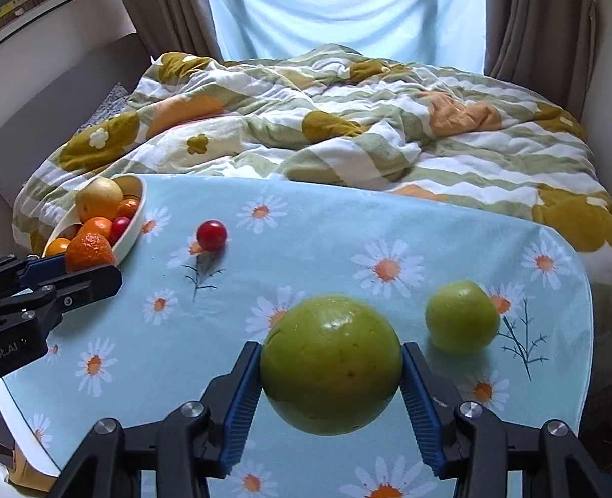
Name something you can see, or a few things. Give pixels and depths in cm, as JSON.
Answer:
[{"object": "bowl", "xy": [132, 235], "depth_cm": 31.6}, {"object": "large green fruit", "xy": [331, 364], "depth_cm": 9.1}]

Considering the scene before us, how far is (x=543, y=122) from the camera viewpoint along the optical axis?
2.111 ft

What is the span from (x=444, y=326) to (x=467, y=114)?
0.713 m

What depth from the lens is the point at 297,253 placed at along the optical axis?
28.2cm

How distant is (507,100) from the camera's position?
2.403 feet

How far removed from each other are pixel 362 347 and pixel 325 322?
0.015m

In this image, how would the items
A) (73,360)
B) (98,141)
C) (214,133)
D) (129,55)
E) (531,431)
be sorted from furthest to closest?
(129,55) > (98,141) > (214,133) > (73,360) > (531,431)

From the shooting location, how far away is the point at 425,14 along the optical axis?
984mm

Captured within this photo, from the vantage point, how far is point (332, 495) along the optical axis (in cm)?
15.2

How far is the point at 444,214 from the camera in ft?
0.916

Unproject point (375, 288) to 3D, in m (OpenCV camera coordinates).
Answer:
(0.056, 0.032, 0.244)

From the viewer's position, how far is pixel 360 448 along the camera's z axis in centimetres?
16.9

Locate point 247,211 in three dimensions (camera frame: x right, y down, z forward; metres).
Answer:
(-0.063, -0.041, 0.331)

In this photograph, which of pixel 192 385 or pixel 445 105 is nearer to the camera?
pixel 192 385

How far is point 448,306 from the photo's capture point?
0.587 feet

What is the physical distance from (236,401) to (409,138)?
2.242 feet

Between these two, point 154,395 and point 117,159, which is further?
point 117,159

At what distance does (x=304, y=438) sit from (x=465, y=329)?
0.128 m
